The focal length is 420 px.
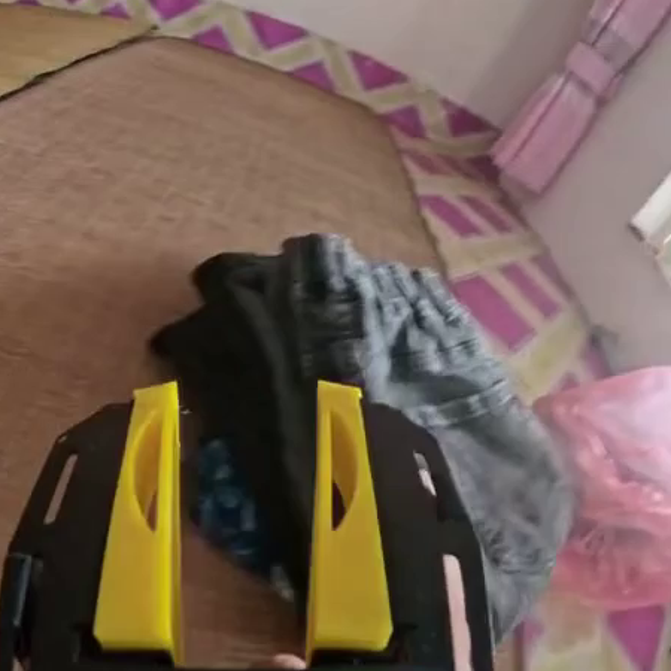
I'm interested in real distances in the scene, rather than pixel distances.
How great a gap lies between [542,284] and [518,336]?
15.93 inches

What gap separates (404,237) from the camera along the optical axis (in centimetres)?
92.5

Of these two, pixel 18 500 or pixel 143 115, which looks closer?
pixel 18 500

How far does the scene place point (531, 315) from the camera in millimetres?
1001

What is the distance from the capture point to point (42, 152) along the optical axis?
587mm

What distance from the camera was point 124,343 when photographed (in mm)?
413

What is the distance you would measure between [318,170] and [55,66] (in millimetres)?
769

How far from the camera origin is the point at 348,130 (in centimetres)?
132.0

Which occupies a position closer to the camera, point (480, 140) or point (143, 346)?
point (143, 346)

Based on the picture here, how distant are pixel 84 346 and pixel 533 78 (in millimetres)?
2024

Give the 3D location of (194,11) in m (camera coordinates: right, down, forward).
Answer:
(-0.500, -1.361, 1.433)

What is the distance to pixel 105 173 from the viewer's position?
2.009ft

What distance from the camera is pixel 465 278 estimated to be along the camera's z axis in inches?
37.39

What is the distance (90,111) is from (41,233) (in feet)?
1.544

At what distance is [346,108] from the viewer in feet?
5.067

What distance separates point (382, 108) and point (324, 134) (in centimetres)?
71.0

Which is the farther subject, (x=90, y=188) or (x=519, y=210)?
(x=519, y=210)

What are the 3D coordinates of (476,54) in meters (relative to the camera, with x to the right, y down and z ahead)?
(0.632, -1.177, 1.577)

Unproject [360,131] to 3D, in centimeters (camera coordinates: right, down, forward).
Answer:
(10.1, -67.9, 136.6)

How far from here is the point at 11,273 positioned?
401 mm

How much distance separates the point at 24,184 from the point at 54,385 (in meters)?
0.387

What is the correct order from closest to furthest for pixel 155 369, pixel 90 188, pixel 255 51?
pixel 155 369 < pixel 90 188 < pixel 255 51

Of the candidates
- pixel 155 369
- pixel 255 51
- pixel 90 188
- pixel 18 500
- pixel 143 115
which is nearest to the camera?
pixel 18 500
